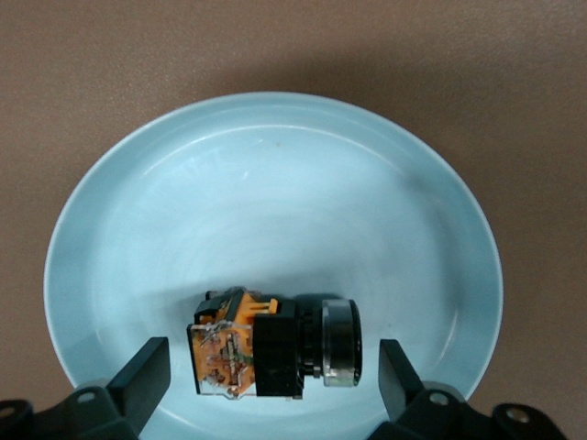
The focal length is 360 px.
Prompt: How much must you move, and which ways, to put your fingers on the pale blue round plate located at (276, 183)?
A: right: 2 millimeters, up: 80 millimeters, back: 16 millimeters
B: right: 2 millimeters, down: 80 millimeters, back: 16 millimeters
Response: A: right: 2 millimeters, up: 80 millimeters, back: 16 millimeters

